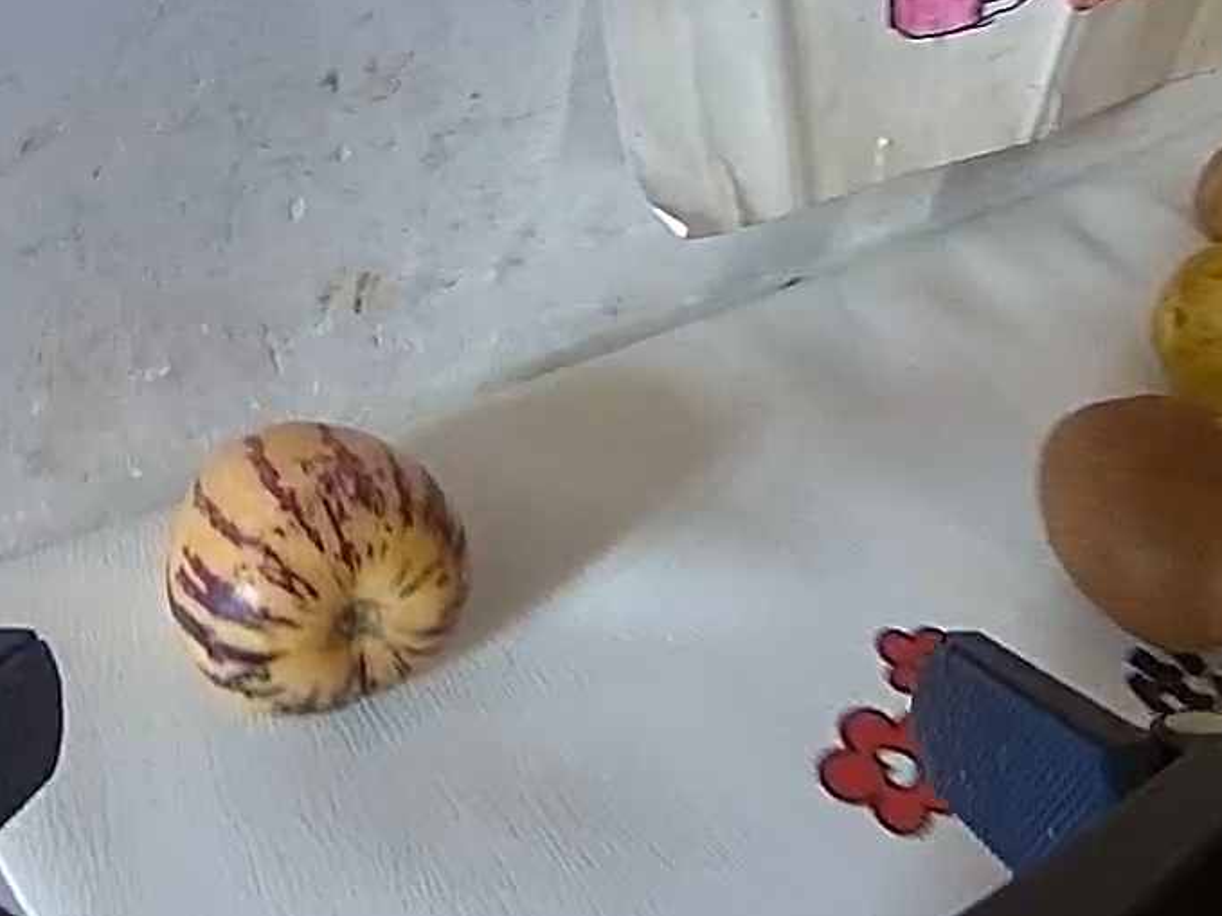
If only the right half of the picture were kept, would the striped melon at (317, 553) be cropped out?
yes
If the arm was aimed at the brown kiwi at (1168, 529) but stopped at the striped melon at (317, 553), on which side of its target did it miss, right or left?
left
